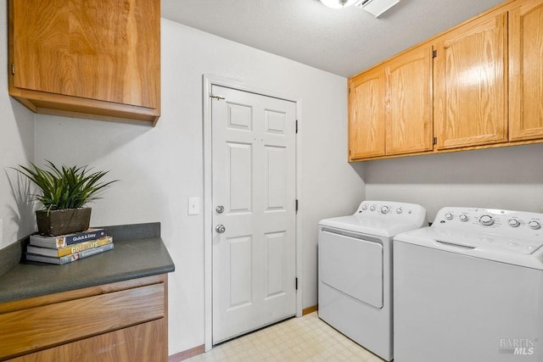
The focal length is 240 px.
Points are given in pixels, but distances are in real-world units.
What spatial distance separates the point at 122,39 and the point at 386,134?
207 cm

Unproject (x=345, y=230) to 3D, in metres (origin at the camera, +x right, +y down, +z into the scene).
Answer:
(0.60, 0.40, 1.94)

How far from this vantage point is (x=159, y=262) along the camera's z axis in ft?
3.53

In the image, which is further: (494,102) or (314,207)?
(314,207)

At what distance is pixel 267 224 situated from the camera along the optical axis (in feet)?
6.80

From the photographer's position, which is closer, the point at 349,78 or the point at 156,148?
the point at 156,148

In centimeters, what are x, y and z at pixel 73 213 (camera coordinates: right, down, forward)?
(-96, 16, 116)

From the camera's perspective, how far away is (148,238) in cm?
155

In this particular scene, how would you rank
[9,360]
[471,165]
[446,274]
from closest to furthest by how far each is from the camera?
1. [9,360]
2. [446,274]
3. [471,165]

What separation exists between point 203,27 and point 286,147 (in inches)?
43.8

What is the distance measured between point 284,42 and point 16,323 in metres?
2.15

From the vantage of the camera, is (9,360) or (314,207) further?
(314,207)

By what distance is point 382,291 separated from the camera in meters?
1.68

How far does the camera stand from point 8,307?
778 millimetres

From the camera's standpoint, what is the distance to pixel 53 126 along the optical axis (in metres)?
1.34

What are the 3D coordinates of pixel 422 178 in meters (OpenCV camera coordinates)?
(1.43, -0.02, 2.26)

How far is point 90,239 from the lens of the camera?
3.88 feet

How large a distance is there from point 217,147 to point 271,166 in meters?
0.51

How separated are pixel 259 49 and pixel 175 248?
172 cm

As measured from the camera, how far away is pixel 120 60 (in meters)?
1.22

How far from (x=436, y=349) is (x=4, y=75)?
2.54 meters

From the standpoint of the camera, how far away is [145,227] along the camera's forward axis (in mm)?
1558

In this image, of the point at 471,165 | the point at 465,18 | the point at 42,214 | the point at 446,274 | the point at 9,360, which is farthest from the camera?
the point at 471,165
